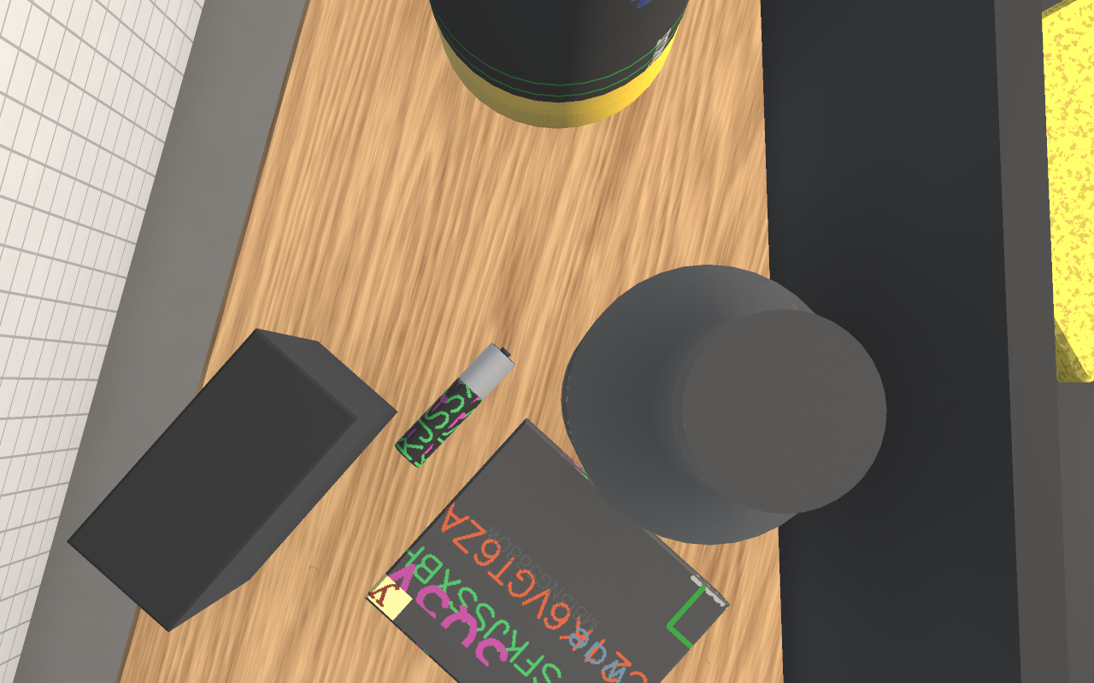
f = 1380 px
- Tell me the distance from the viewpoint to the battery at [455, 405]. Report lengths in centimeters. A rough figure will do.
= 42
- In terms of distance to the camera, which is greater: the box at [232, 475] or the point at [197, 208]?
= point at [197, 208]
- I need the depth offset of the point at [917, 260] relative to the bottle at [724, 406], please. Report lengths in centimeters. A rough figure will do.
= 6
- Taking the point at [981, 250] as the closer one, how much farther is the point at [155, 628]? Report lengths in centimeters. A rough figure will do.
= 21
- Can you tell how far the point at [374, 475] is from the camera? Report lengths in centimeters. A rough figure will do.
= 43
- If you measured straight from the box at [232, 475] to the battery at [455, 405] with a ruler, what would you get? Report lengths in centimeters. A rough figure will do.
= 10
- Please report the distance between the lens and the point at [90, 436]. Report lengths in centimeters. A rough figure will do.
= 126
